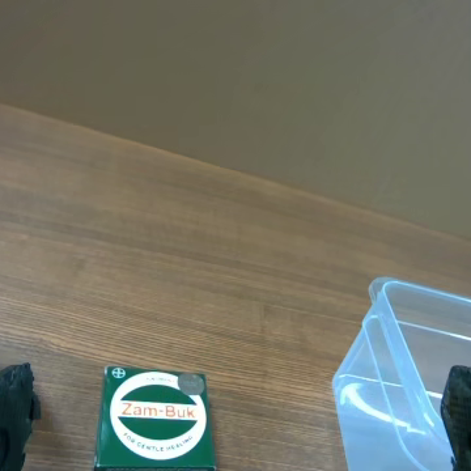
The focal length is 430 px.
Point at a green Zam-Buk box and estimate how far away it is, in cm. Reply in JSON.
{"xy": [155, 424], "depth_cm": 23.6}
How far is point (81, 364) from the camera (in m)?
0.283
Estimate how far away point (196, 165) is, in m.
0.595
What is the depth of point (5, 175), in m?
0.434
